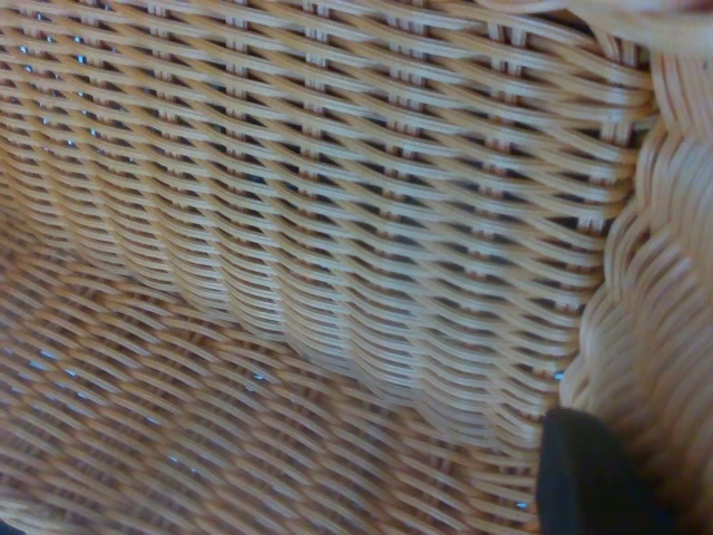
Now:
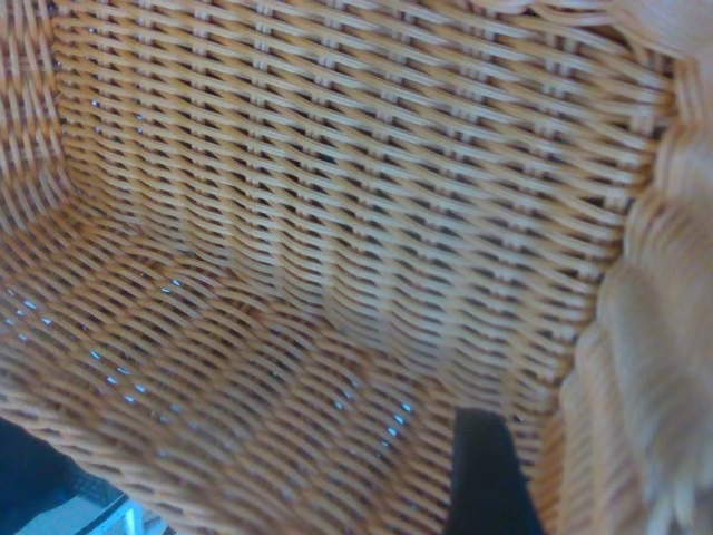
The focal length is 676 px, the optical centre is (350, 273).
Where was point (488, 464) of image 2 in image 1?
on the gripper
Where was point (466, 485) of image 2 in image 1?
on the gripper
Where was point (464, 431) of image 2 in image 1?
on the gripper
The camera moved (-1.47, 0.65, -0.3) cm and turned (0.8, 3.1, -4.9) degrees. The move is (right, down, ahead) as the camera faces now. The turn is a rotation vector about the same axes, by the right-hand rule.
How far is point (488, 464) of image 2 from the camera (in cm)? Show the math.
Match in image 1: it moves with the camera, so can't triangulate
Depth ≈ 10.1 cm
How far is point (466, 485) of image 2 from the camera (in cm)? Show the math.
Match in image 1: it moves with the camera, so can't triangulate
Depth ≈ 9.5 cm
